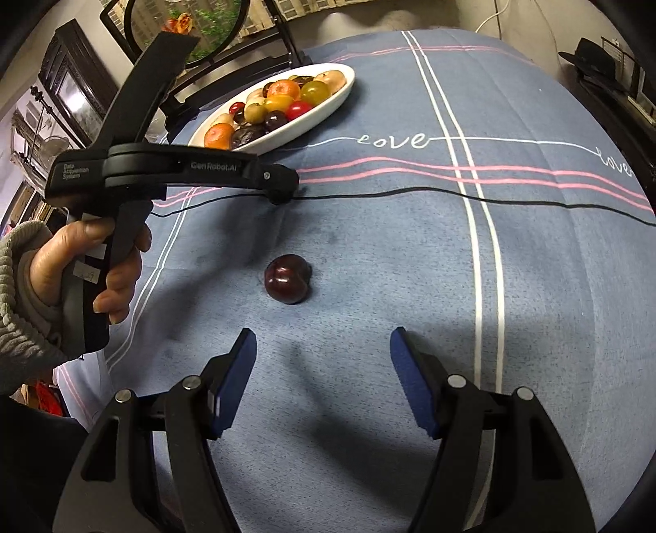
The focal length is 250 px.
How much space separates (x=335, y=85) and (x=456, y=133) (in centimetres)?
17.4

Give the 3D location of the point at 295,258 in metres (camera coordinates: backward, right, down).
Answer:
(-0.161, -0.019, -0.006)

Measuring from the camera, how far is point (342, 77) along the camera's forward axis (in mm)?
259

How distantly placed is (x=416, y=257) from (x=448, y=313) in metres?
0.040

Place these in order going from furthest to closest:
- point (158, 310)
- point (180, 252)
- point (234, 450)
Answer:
point (180, 252) → point (158, 310) → point (234, 450)

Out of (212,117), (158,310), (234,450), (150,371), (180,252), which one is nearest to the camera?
(234,450)

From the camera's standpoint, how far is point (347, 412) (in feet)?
0.384

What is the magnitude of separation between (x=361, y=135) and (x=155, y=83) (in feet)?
0.616

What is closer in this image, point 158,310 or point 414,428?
point 414,428

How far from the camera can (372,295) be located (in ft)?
0.478

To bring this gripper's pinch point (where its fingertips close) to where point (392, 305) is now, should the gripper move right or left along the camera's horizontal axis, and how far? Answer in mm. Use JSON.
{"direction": "right", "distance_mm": 37}

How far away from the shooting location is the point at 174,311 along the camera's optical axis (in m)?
0.198

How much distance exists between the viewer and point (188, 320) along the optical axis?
0.187m

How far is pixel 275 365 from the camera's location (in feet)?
0.470

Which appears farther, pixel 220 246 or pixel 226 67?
pixel 226 67

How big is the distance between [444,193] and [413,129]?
0.295 ft

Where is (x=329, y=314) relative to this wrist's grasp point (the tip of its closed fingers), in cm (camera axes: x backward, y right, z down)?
(-2.0, 0.1, -0.8)

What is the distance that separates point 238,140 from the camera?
0.251 metres

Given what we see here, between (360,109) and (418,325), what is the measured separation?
0.242m

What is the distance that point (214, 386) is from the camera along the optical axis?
7.5 centimetres

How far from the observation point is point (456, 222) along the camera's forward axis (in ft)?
0.469

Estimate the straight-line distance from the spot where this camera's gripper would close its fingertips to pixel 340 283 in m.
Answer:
0.040

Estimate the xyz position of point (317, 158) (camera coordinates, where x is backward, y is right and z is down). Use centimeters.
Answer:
(-22.5, -0.8, -10.5)

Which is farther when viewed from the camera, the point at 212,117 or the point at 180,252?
the point at 212,117

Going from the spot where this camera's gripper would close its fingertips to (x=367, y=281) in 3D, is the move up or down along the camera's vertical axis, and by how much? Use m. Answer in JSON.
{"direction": "up", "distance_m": 0.028}

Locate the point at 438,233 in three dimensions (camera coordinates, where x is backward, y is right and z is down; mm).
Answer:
(-146, 71, -22)

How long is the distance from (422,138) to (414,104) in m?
0.067
